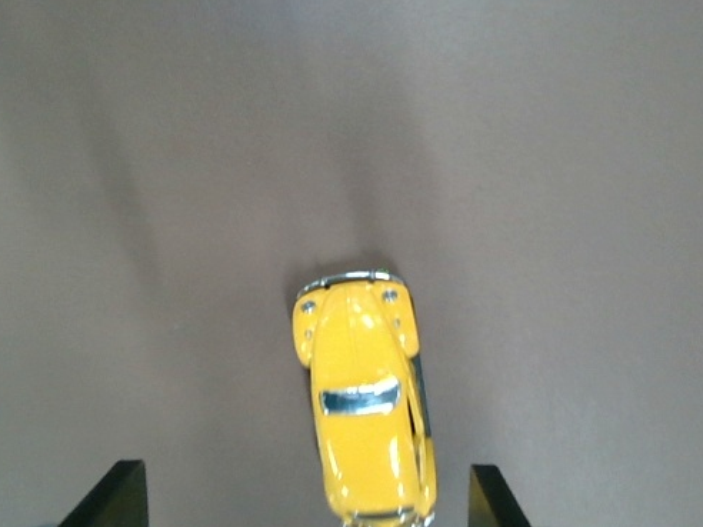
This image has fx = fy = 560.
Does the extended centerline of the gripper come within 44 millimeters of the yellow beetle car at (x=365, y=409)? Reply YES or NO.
YES.
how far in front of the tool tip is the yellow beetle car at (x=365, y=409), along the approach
37 millimeters.
